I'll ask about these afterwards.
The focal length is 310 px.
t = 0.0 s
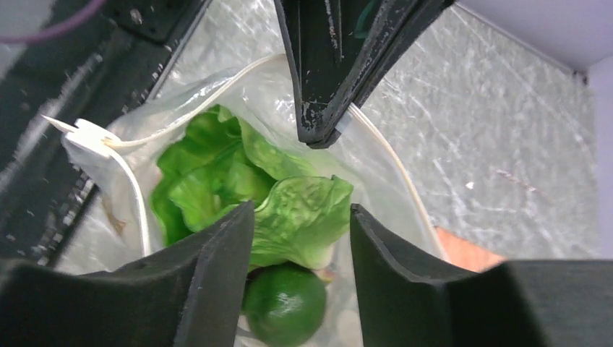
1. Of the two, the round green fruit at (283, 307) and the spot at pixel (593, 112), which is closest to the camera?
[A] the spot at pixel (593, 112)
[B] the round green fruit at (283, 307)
[B]
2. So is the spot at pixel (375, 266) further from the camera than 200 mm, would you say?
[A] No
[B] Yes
[A]
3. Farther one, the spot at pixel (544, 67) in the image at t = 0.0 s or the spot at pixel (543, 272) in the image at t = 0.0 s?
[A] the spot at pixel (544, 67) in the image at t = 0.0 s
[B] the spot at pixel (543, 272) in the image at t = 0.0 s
[A]
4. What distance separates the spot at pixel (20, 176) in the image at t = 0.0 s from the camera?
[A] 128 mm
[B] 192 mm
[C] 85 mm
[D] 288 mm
[D]
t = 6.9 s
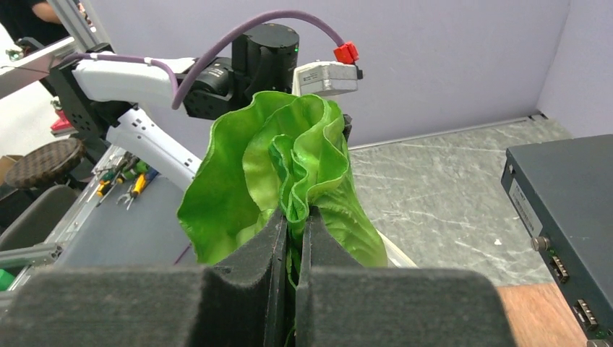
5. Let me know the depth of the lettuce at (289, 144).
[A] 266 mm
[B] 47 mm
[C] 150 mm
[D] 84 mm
[C]
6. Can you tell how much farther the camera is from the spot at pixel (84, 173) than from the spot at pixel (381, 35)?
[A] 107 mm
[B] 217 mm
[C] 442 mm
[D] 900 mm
[D]
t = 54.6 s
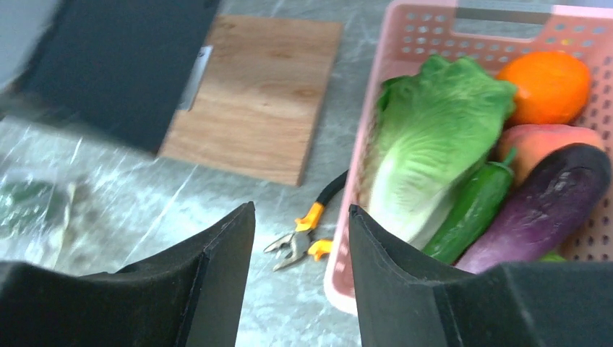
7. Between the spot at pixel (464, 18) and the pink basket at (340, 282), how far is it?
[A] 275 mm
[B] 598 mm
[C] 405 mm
[A]
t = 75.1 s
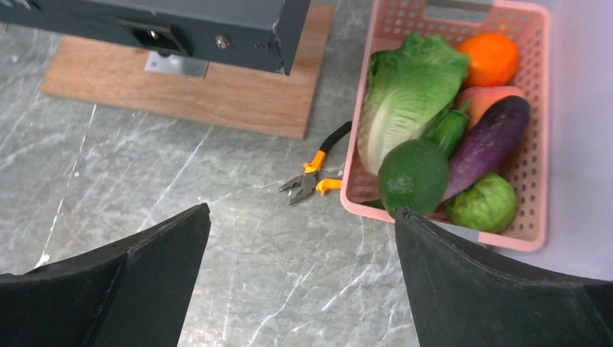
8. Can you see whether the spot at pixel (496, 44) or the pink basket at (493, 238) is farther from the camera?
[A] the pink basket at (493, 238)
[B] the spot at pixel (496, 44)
[B]
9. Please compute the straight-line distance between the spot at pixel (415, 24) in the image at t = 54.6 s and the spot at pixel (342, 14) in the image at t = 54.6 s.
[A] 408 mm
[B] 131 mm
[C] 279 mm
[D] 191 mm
[B]
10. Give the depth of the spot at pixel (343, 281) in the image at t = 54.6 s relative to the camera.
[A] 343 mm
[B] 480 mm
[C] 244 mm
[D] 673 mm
[C]
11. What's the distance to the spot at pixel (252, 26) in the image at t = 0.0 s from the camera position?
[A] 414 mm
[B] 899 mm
[A]
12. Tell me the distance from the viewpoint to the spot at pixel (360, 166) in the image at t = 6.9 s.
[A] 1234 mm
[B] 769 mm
[B]
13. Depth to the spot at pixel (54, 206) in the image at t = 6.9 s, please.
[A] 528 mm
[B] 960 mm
[B]
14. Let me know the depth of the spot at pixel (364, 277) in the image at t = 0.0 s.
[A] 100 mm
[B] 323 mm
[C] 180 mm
[A]
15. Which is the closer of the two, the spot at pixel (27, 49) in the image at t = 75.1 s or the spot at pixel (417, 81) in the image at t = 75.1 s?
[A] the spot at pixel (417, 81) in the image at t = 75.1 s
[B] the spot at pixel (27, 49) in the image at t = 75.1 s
[A]
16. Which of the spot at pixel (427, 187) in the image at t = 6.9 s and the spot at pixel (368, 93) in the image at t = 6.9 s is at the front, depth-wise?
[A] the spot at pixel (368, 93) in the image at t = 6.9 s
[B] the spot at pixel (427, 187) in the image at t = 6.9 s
[B]
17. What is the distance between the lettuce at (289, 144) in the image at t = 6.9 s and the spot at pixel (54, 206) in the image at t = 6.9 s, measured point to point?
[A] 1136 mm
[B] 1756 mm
[A]
